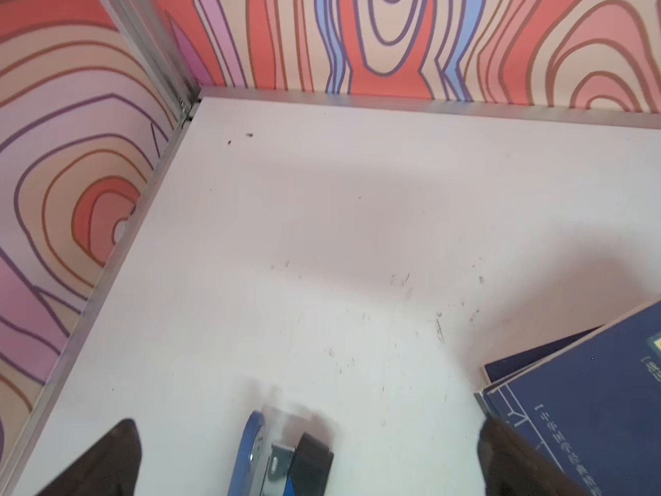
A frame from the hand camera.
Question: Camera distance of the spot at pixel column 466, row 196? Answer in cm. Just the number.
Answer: 32.2

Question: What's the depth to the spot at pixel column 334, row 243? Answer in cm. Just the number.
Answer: 31.8

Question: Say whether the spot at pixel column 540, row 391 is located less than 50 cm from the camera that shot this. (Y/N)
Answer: Y

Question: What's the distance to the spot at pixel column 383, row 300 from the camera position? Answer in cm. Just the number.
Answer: 29.1

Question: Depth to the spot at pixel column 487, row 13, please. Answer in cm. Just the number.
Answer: 31.3

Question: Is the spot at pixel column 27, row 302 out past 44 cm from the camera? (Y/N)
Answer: N

